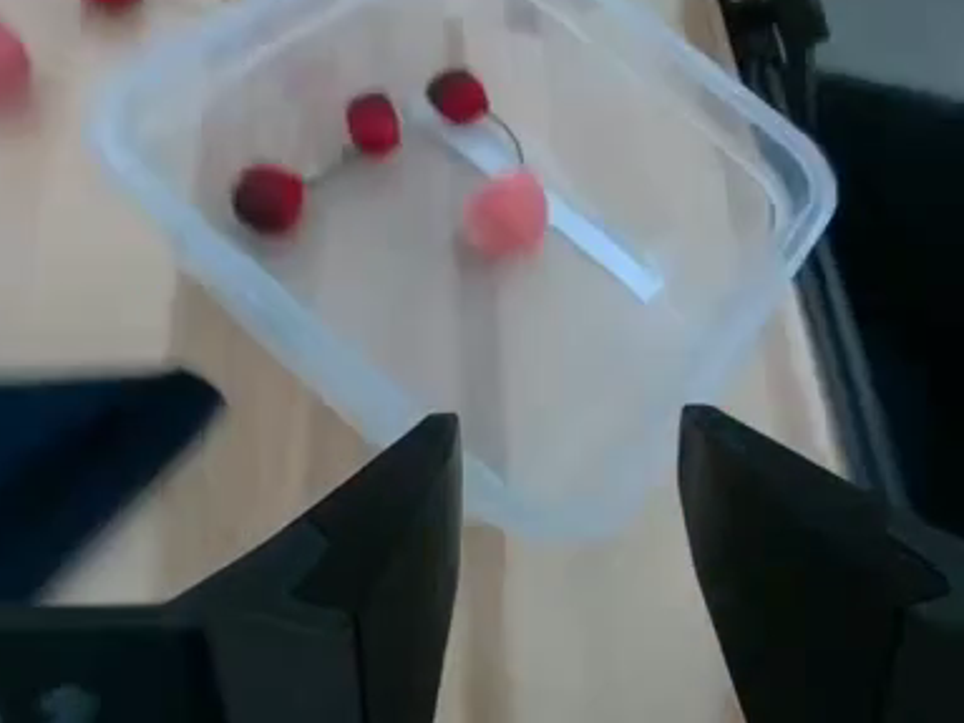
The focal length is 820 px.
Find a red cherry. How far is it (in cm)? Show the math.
Position in the image: (373, 119)
Endpoints: (372, 94), (372, 157)
Apparent size = 157 - 94 = 63 px
Real size ≈ 2.2 cm
Depth = focal length * real size / apparent size = 820 * 2.2 / 63 = 28.6 cm
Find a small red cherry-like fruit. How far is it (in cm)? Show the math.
Position in the image: (268, 192)
Endpoints: (232, 199), (303, 199)
Apparent size = 303 - 232 = 71 px
Real size ≈ 2.2 cm
Depth = focal length * real size / apparent size = 820 * 2.2 / 71 = 25.4 cm
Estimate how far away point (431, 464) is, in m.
0.086
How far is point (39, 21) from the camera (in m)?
0.285
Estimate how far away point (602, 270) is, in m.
0.304
